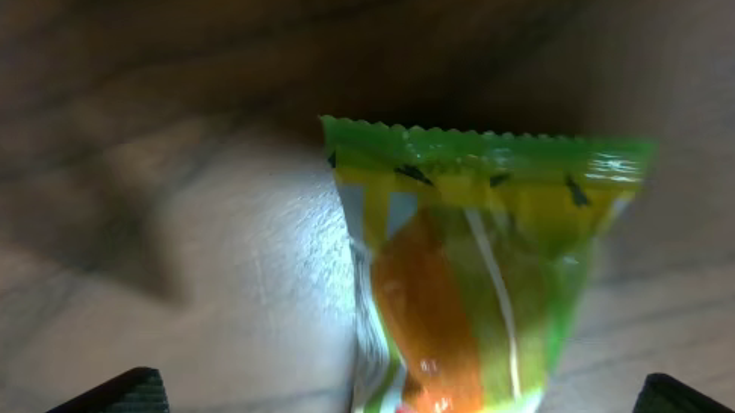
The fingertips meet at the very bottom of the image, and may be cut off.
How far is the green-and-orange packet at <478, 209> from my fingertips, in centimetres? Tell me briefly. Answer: It measures 4.0 cm.
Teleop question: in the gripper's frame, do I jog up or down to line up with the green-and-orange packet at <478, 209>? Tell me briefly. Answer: The gripper should go up.
